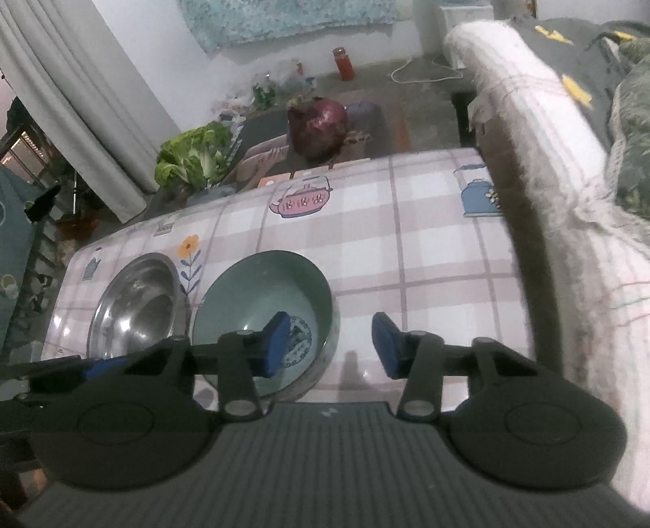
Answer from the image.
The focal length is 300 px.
In camera coordinates, the spot at pixel (x=542, y=124) has a depth of 20.7 cm.
In camera coordinates, the spot at pixel (x=420, y=200) has a depth of 28.8 cm.
In camera coordinates, the spot at pixel (x=231, y=278) has a depth of 21.9 cm.
In camera coordinates, the spot at pixel (x=227, y=194) has a depth of 50.3 cm.
In camera coordinates, the spot at pixel (x=154, y=109) has a depth of 133.4 cm.
In camera coordinates, the spot at pixel (x=402, y=288) has a depth of 24.2 cm.
The distance from the camera to the spot at pixel (x=79, y=148) is 112.0 cm.
